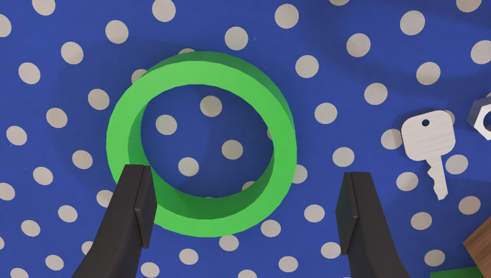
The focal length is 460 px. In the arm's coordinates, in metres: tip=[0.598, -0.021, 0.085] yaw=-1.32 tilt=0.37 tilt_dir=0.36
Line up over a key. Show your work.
Key: at (429, 143)
Going straight down, the gripper lands at: (262, 69)
Error right in the image ≈ 0.092 m
Error up in the image ≈ -0.037 m
Image right, in the arm's axes = (cos(yaw), sin(yaw)) = (cos(-1.32), sin(-1.32)) = (0.248, -0.969)
Image up, in the arm's axes = (-sin(yaw), cos(yaw)) = (0.969, 0.248)
Move = error right * image right + error up * image up = 0.092 * (0.248, -0.969) + (-0.037) * (0.969, 0.248) = (-0.013, -0.098) m
Target = tip + move = (0.598, -0.021) + (-0.013, -0.098) = (0.585, -0.119) m
Distance to move = sqrt((-0.013)^2 + (-0.098)^2) = 0.099 m
Lined up already (within 0.02 m)? 0.099 >= 0.02, so no
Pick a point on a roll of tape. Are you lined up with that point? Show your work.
Roll of tape: at (187, 206)
Going straight down, the gripper lands at: (262, 69)
Error right in the image ≈ -0.039 m
Error up in the image ≈ -0.078 m
Image right, in the arm's axes = (cos(yaw), sin(yaw)) = (cos(-1.32), sin(-1.32)) = (0.248, -0.969)
Image up, in the arm's axes = (-sin(yaw), cos(yaw)) = (0.969, 0.248)
Move = error right * image right + error up * image up = -0.039 * (0.248, -0.969) + (-0.078) * (0.969, 0.248) = (-0.085, 0.018) m
Target = tip + move = (0.598, -0.021) + (-0.085, 0.018) = (0.513, -0.003) m
Distance to move = sqrt((-0.085)^2 + 0.018^2) = 0.087 m
Lined up (within 0.02 m)? 0.087 >= 0.02, so no
